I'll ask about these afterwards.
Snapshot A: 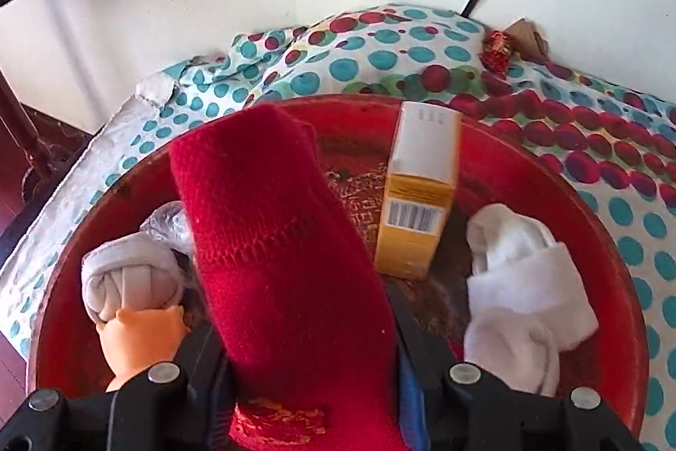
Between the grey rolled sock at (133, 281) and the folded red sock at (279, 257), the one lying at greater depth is the grey rolled sock.
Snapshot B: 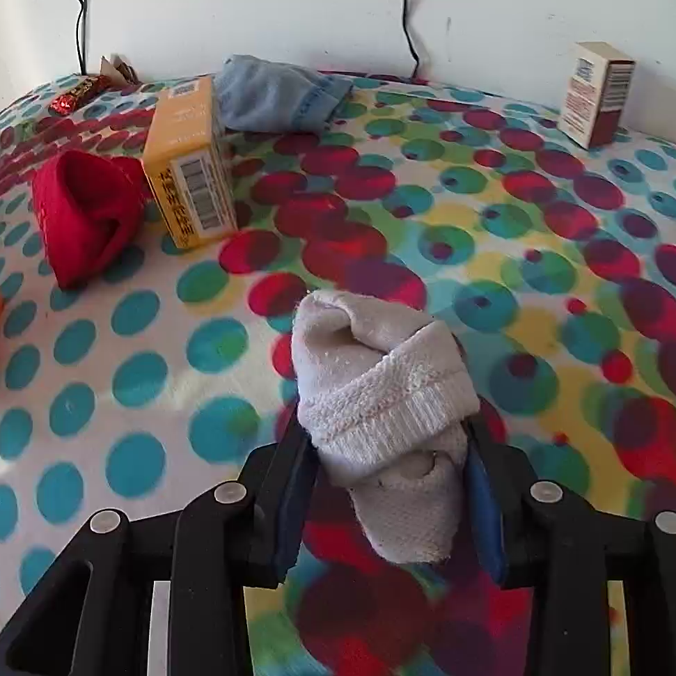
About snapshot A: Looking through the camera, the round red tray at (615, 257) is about 179 millimetres away.
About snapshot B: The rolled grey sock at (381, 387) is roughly 41 millimetres across.
